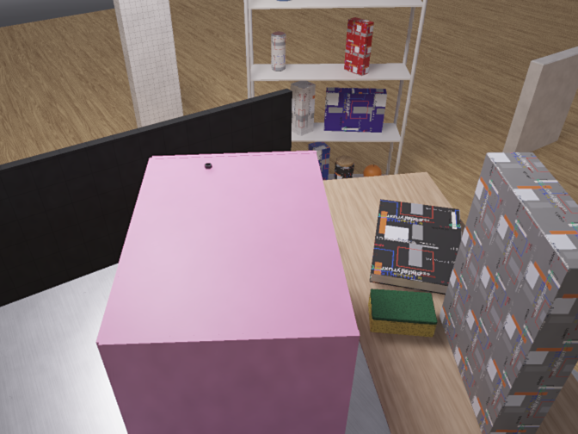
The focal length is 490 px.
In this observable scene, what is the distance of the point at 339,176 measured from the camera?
210.5 centimetres

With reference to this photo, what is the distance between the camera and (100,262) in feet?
3.426

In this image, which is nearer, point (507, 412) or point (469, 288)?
point (507, 412)

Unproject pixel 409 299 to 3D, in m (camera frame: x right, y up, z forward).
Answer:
(0.179, -0.123, 0.753)

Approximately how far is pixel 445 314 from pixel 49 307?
61.4 centimetres

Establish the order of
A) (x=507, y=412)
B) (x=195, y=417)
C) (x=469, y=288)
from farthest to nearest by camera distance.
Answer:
(x=469, y=288)
(x=507, y=412)
(x=195, y=417)

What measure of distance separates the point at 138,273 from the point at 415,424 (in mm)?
392

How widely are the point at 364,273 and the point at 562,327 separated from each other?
380mm

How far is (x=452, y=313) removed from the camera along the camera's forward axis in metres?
0.714

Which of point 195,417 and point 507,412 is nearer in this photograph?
point 195,417

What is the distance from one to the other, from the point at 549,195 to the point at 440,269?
1.039 feet

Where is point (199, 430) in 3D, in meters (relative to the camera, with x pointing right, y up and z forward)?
(-0.097, -0.229, 0.528)

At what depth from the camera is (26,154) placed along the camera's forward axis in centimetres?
236.4

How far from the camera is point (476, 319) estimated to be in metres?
0.632

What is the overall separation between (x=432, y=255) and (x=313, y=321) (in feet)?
1.475

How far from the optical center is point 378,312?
73.1 centimetres

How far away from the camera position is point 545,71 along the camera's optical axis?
2112mm

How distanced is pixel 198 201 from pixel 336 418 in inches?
11.64

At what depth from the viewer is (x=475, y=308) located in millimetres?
637

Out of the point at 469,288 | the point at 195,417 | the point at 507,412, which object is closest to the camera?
the point at 195,417

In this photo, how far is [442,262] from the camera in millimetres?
840

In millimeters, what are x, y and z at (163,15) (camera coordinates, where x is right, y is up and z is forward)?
(-497, 800, 1933)
